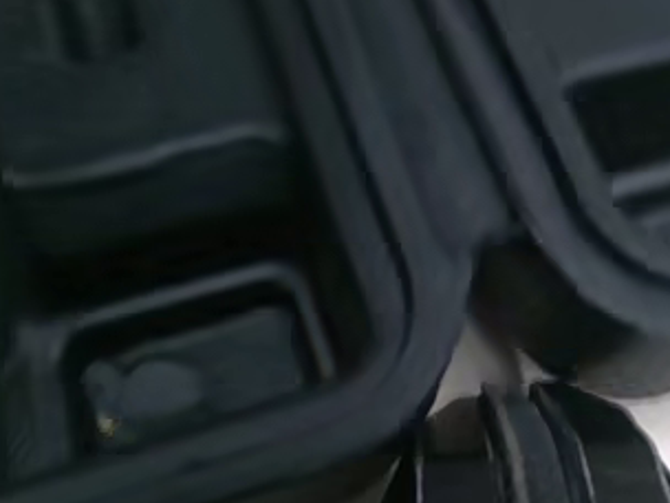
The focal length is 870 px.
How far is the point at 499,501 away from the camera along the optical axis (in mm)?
67

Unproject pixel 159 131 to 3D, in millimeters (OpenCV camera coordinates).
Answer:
(-18, -12, 95)

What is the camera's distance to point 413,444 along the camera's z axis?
2.98 inches

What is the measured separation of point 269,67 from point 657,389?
5.5cm

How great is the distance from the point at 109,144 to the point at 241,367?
27mm

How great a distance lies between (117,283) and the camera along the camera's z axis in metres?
0.097

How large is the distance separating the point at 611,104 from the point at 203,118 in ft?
0.144

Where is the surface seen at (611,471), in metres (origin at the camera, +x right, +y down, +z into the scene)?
(0.023, 0.018, 0.068)

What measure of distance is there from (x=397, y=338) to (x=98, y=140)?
0.133 ft

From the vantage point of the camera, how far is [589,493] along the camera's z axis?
6.6 cm

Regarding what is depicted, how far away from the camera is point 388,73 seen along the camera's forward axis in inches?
3.59

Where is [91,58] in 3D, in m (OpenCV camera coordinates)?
(-0.027, -0.021, 0.104)

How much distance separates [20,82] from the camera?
0.330ft

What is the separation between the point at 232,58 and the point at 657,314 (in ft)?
0.173

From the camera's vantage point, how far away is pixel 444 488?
69 mm

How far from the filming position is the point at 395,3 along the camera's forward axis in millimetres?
98

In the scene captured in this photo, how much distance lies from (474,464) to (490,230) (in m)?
0.022

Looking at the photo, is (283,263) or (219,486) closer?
(219,486)

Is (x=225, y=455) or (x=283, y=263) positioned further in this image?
(x=283, y=263)

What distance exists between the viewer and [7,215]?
0.096 metres
